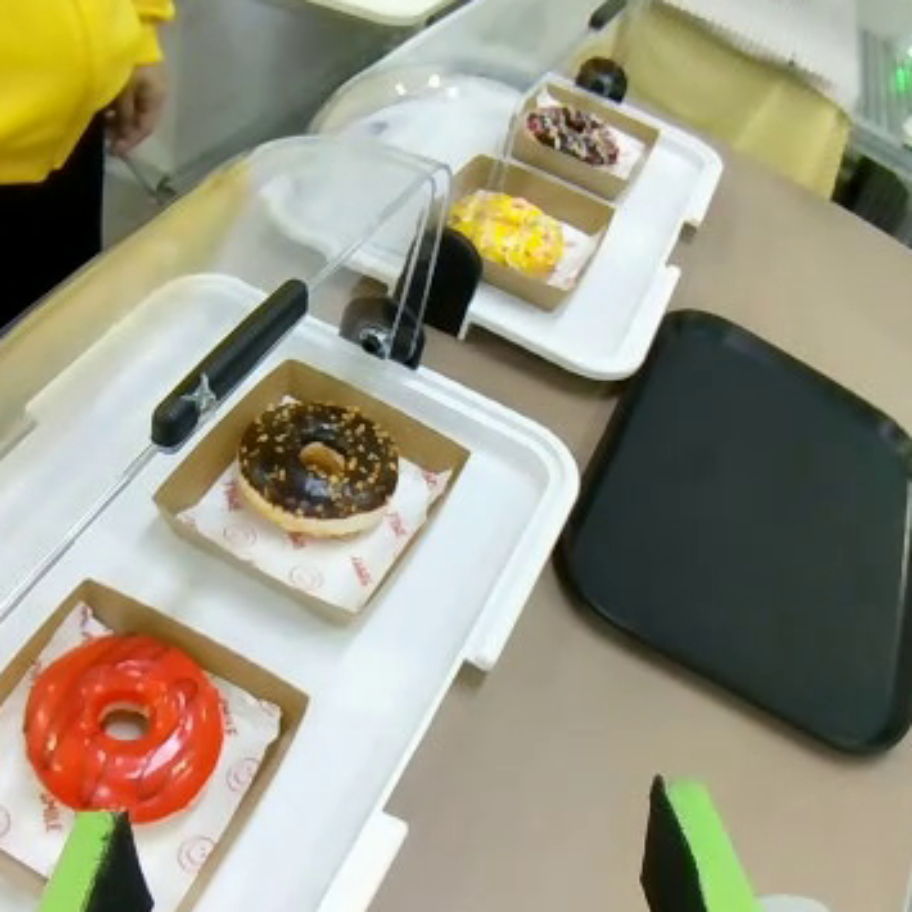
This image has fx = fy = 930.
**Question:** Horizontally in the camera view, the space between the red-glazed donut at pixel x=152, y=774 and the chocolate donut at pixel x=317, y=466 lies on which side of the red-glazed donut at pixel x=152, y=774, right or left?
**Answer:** right

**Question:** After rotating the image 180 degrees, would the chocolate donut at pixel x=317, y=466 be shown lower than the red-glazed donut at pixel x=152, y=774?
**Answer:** yes

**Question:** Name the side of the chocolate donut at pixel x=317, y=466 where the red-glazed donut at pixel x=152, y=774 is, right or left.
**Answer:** left

